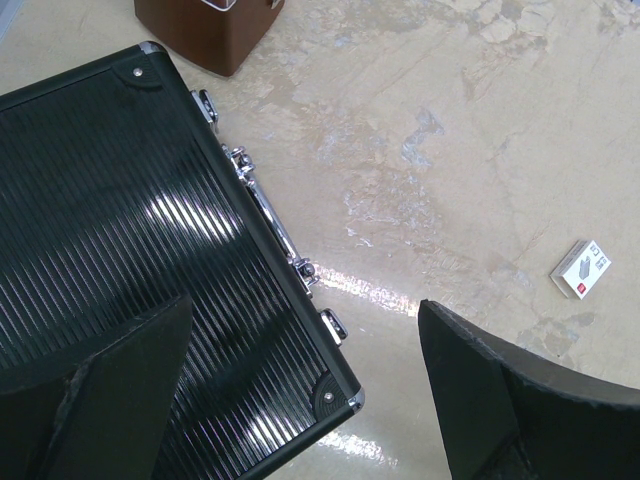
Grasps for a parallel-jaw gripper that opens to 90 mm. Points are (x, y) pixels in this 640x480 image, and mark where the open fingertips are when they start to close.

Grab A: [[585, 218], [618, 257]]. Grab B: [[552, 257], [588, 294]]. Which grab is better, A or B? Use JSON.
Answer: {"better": "B", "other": "misses"}

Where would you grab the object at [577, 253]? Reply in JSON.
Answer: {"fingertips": [[559, 249], [593, 289]]}

